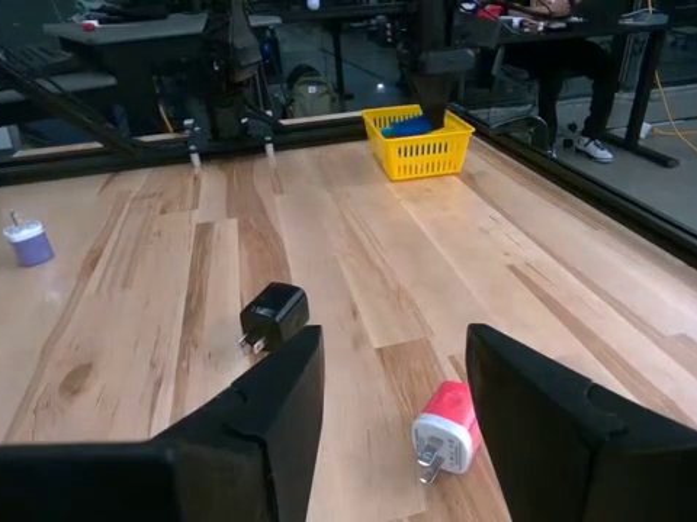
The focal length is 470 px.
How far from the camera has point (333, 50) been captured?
4063 mm

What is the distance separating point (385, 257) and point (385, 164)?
20.8 cm

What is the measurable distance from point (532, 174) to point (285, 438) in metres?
0.591

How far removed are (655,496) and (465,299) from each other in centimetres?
32.2

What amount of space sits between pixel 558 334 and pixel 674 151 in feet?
13.336

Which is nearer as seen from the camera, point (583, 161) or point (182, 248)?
point (182, 248)

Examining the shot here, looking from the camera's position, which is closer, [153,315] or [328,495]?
[328,495]

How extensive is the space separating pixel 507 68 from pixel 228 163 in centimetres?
318.4

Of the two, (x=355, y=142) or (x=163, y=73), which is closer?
(x=355, y=142)

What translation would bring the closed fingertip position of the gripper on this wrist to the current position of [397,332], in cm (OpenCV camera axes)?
(2.3, 3.3, 22.7)

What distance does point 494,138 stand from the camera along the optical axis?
707 millimetres

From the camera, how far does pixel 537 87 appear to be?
10.876ft

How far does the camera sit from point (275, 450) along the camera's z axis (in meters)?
0.062

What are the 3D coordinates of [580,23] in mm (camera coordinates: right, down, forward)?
(1475, -1511, 2938)

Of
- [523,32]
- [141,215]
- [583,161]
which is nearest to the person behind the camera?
[141,215]

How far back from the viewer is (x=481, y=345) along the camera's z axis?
3.69 inches

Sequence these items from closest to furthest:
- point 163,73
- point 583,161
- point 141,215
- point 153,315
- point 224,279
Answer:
point 153,315 < point 224,279 < point 141,215 < point 163,73 < point 583,161

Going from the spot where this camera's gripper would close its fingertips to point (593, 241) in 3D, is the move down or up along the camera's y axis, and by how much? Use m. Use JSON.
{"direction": "up", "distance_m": 0.037}

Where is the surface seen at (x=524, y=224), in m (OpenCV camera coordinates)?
(0.179, -0.037, 0.472)

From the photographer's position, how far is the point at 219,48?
2.092 ft

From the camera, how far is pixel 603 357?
0.298 metres

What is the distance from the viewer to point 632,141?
346.7cm

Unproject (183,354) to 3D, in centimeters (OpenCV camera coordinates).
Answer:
(-11.7, 6.6, 33.4)

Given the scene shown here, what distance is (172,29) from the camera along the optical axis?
1191 mm

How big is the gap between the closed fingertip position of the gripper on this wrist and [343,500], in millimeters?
155

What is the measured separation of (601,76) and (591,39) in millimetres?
288

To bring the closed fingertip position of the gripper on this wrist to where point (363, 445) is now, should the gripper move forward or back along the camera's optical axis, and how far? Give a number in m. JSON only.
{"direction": "forward", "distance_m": 0.145}
